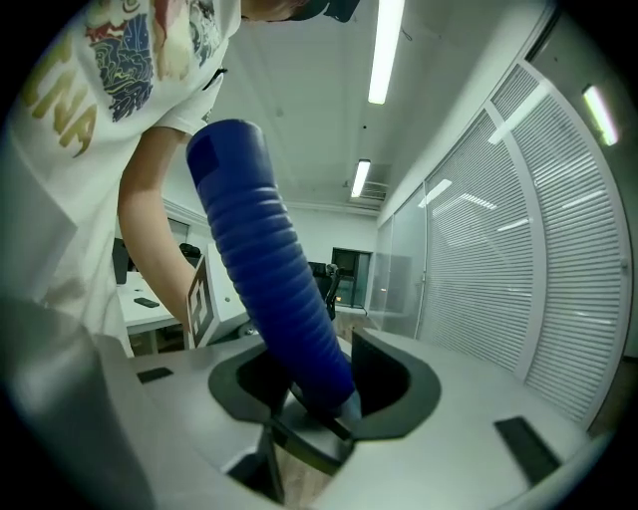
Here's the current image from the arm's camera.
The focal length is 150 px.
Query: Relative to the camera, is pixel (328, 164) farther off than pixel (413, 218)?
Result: yes
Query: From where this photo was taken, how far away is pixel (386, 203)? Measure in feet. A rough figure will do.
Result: 11 feet
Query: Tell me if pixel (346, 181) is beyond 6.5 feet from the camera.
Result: yes
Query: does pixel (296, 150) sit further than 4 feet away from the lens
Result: yes
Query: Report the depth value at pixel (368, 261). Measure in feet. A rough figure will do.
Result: 15 feet
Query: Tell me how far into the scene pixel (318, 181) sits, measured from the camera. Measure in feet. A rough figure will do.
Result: 14 feet
